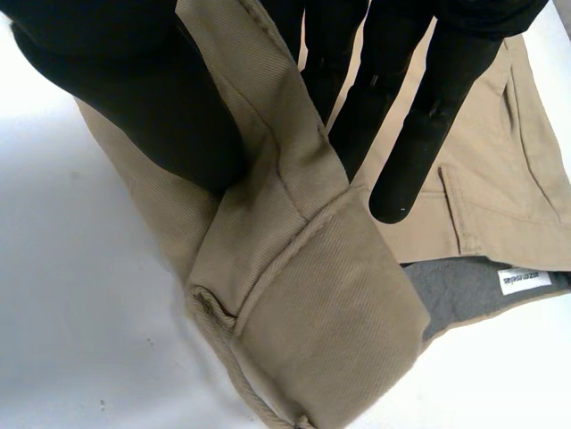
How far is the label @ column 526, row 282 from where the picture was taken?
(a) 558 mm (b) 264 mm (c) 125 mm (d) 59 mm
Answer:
(b) 264 mm
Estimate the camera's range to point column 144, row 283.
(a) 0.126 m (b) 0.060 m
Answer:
(a) 0.126 m
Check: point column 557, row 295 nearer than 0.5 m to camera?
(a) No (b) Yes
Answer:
(b) Yes
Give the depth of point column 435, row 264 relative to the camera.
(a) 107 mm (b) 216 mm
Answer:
(b) 216 mm
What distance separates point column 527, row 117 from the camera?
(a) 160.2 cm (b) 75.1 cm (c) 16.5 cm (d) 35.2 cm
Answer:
(d) 35.2 cm
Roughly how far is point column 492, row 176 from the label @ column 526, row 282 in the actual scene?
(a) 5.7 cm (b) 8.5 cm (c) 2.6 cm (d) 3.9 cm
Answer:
(b) 8.5 cm
